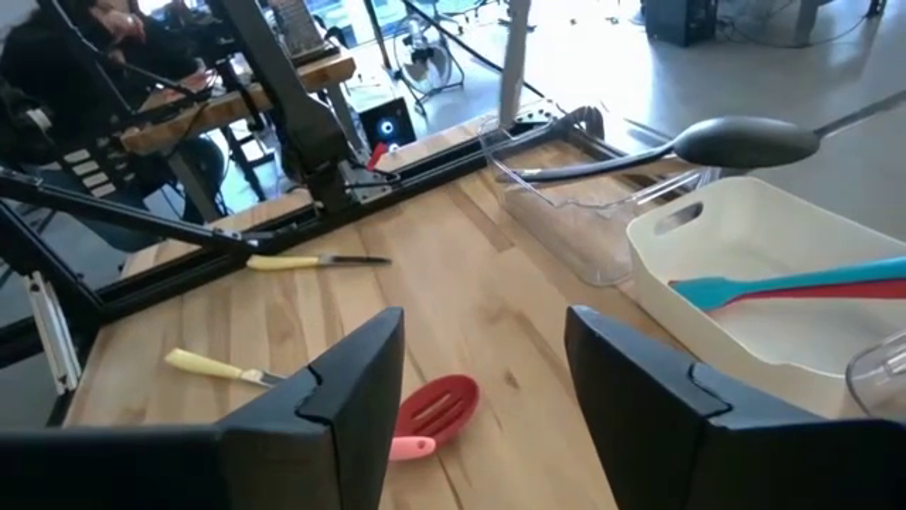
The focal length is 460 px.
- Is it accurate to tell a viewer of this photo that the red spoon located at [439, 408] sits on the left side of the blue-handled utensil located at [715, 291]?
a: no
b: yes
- b
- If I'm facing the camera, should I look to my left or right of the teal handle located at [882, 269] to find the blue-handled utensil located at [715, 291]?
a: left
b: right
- b
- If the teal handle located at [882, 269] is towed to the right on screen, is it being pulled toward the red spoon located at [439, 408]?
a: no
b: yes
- a
